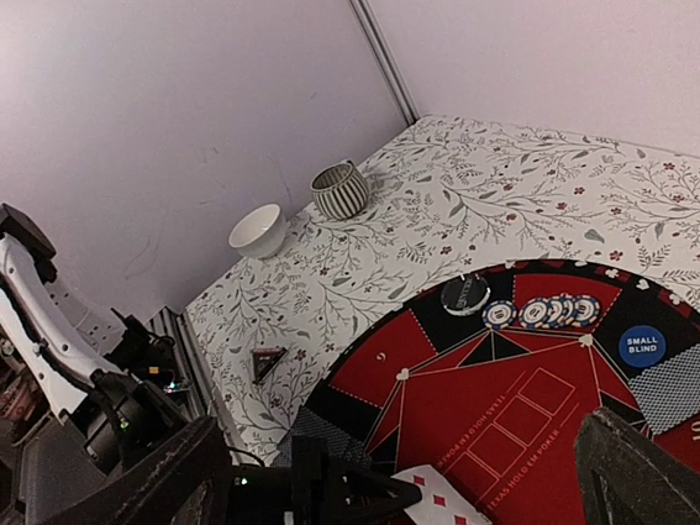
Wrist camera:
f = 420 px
the cup at pixel (341, 192) span across (millimetres)	97
the white bowl width (real) (millimetres)	108
greater camera distance (the face-up card at pixel (442, 507), the cup at pixel (341, 192))	cup
